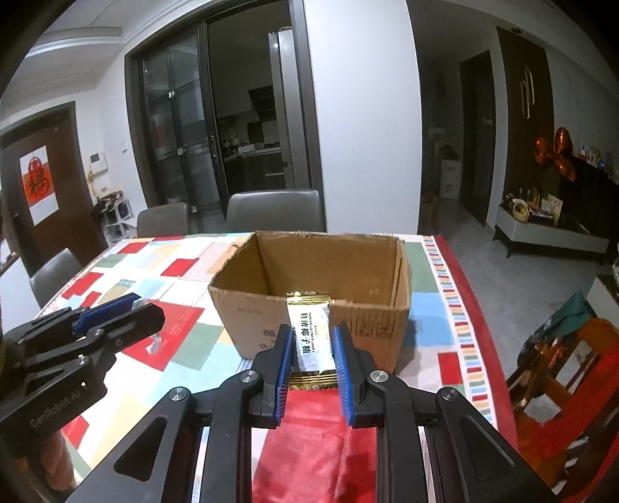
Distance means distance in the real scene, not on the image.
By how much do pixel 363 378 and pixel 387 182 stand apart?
1394mm

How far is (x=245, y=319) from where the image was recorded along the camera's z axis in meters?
0.279

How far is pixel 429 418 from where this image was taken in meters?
0.062

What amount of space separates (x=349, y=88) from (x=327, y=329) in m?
1.363

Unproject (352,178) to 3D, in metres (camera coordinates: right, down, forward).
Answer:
(0.234, -0.517, 1.327)

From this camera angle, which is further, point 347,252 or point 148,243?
point 148,243

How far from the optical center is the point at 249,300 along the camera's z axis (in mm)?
255

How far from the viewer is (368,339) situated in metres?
0.243

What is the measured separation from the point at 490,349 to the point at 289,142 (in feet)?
5.331

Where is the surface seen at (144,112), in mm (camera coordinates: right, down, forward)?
(-1405, -1289, 1299)

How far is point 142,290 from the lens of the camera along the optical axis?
0.541 metres

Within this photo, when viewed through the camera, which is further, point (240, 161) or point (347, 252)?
point (240, 161)

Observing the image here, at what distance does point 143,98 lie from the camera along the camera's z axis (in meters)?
1.221

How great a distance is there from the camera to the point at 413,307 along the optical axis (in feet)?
1.351

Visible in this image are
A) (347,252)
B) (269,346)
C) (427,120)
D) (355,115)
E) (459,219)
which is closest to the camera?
(269,346)

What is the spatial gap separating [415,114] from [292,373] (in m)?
1.405

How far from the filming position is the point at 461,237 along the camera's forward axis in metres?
2.081

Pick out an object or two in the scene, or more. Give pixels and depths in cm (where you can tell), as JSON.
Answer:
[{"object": "patchwork tablecloth", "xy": [186, 332], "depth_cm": 40.8}, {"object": "open cardboard box", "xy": [247, 324], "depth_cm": 28.6}, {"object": "wooden chair", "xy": [572, 372]}]
